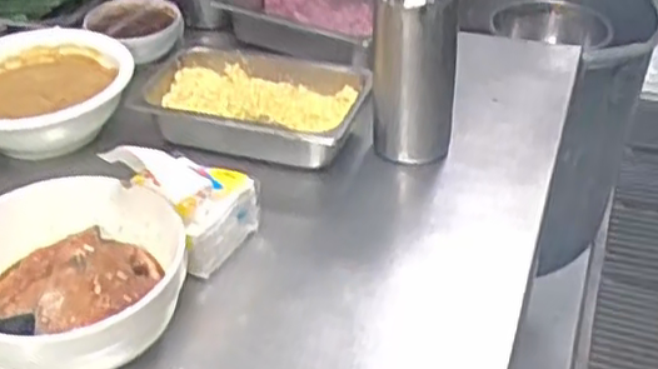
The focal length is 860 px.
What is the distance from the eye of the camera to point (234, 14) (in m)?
1.161

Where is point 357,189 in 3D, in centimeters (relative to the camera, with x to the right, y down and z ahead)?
(3.0, 0.5, 91.5)

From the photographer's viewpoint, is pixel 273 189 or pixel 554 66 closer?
pixel 273 189

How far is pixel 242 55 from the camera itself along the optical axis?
3.390 ft

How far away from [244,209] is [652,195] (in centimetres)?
148.3

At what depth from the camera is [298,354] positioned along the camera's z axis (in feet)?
2.427

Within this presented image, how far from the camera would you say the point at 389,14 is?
87.1cm

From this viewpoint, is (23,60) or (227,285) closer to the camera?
(227,285)

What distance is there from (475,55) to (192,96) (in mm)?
356

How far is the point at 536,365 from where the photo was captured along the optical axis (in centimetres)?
174.4

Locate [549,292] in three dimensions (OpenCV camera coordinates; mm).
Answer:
(448, 219, 1752)

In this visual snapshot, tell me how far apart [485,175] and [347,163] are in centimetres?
15.5

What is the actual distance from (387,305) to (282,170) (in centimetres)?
22.5

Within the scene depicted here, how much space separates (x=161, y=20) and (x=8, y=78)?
228 mm

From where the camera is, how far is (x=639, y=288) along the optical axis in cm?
189.0

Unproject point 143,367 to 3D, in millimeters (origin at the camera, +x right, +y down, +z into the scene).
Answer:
(-159, 156, 726)

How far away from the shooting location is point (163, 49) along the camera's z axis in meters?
1.088

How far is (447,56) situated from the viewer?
93.3 centimetres

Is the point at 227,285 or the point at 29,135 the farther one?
the point at 29,135

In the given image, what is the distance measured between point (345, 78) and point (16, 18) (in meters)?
0.470

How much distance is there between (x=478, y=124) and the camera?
3.262 ft

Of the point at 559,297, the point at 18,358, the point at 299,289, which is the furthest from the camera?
the point at 559,297

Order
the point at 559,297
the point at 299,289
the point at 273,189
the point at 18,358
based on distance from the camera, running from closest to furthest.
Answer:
1. the point at 18,358
2. the point at 299,289
3. the point at 273,189
4. the point at 559,297
